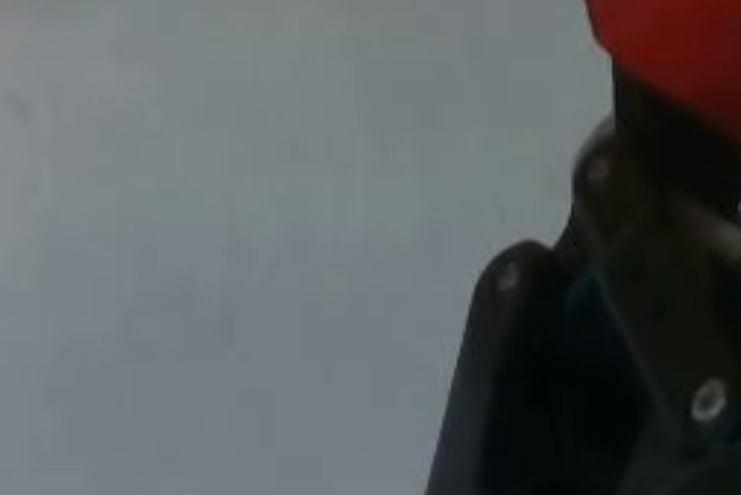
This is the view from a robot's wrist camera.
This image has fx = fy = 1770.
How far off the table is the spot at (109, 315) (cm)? about 0.0 cm
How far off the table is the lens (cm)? about 37.1 cm
